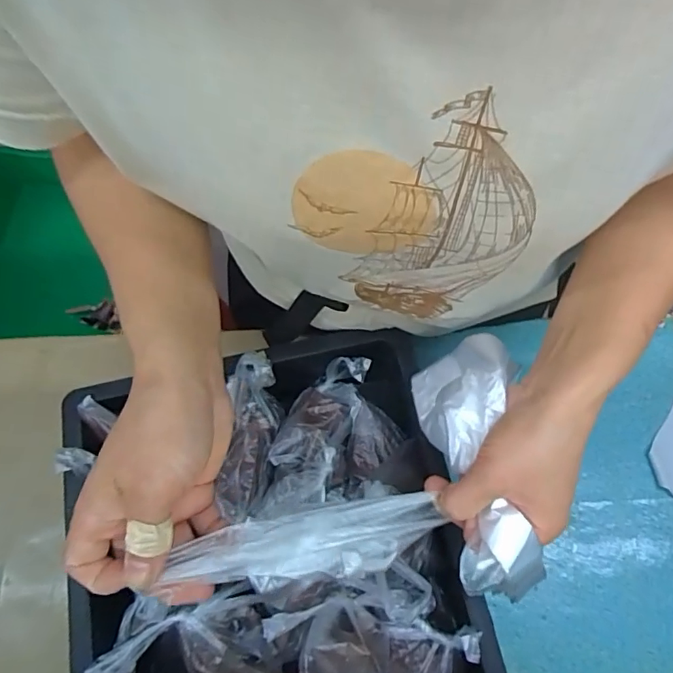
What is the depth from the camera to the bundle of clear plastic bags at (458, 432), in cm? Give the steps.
Edges: (471, 335), (512, 601)
Physical size parallel to the image plane: about 17.5 cm
Size in pixels = sqrt((512 - 471)^2 + (601 - 335)^2) = 269 px
Focal length: about 500 px
Distance from the camera = focal length * physical size / size in pixels = 500 * 17.5 / 269 = 32.5 cm
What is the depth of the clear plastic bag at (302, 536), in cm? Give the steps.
Edges: (164, 563), (447, 522)
Physical size parallel to the image plane: about 16.7 cm
Size in pixels = sqrt((447 - 164)^2 + (563 - 522)^2) = 286 px
Distance from the camera = focal length * physical size / size in pixels = 500 * 16.7 / 286 = 29.2 cm
